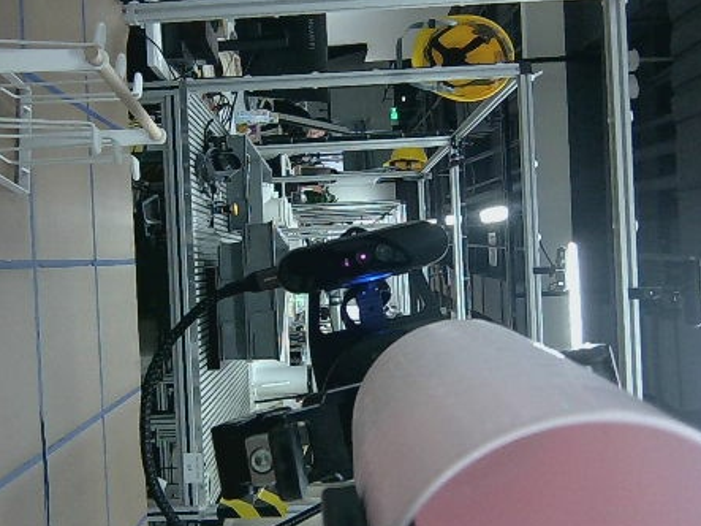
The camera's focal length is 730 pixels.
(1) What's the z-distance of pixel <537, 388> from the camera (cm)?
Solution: Somewhere near 14.4 cm.
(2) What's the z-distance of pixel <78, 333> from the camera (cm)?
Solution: Somewhere near 104.2 cm.
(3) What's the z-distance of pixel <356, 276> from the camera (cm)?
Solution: Somewhere near 35.3 cm.
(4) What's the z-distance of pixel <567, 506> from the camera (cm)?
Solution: Somewhere near 18.8 cm.
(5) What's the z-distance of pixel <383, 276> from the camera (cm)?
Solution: Somewhere near 35.5 cm.
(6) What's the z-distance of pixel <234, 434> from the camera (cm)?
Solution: Somewhere near 27.0 cm.
